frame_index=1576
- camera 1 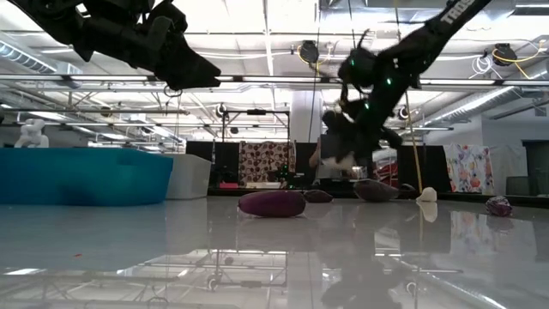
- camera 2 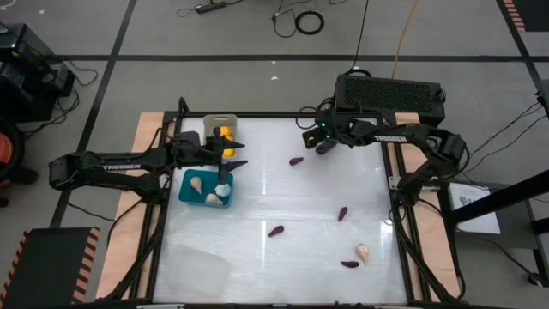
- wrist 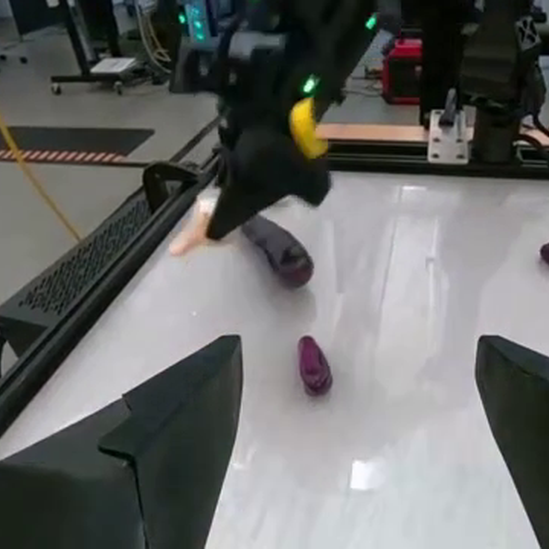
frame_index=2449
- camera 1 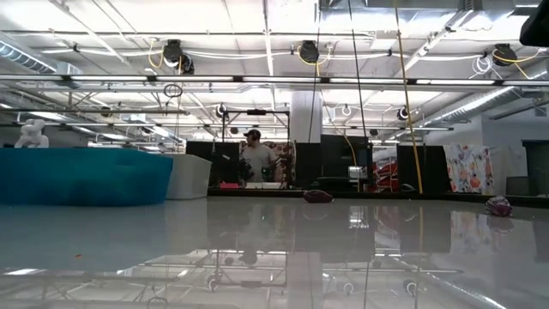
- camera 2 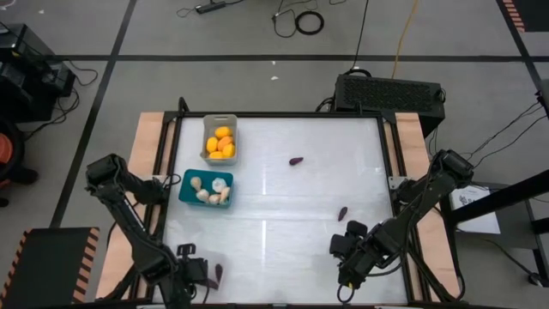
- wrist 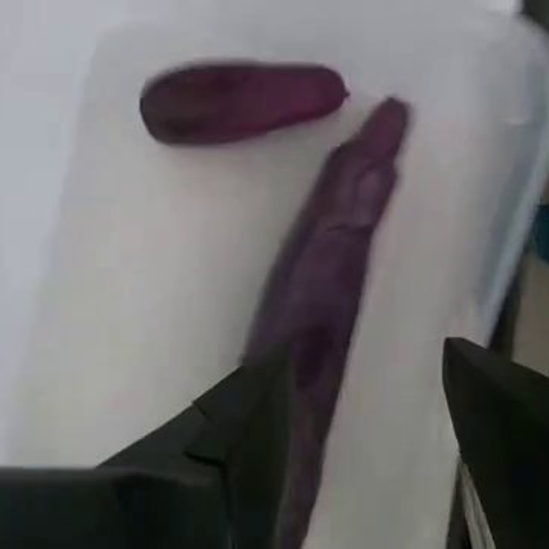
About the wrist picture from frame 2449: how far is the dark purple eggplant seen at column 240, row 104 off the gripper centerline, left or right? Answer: 3.4 centimeters to the left, roughly.
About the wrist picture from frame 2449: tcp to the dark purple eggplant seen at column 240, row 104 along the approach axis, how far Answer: 5.9 centimeters from the fingertips.
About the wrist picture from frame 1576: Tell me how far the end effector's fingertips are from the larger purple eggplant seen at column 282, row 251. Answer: Something like 35.3 centimeters.
